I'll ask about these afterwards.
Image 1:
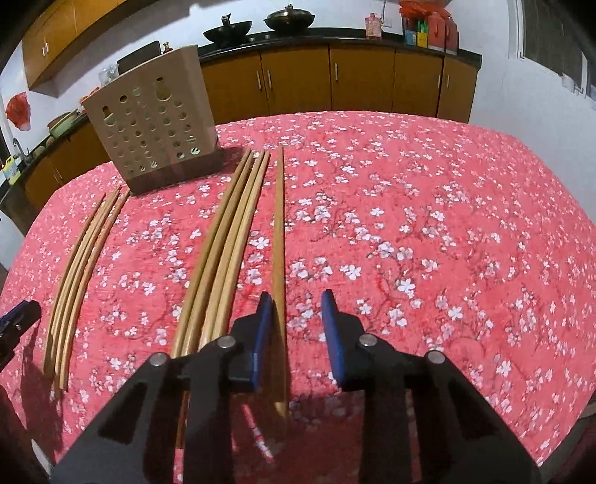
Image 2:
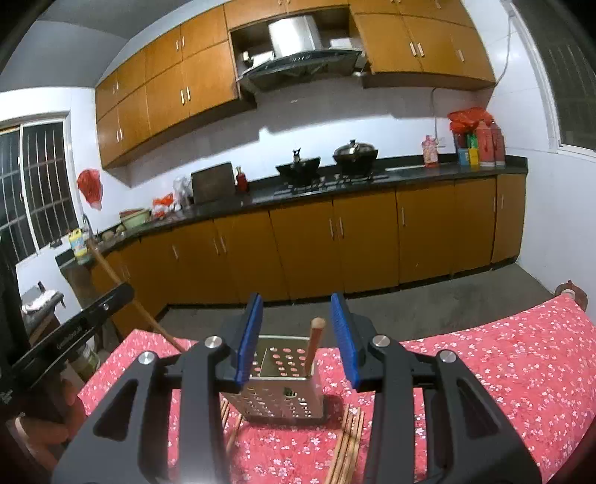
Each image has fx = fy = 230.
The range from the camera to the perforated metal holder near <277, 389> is 8.4 inches.
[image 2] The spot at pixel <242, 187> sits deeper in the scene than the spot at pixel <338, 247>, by 17.1 inches.
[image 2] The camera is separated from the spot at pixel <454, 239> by 49.2 inches.
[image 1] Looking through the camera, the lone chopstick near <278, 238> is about 6.4 inches away.
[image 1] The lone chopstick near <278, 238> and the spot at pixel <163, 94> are 6.8 inches apart.
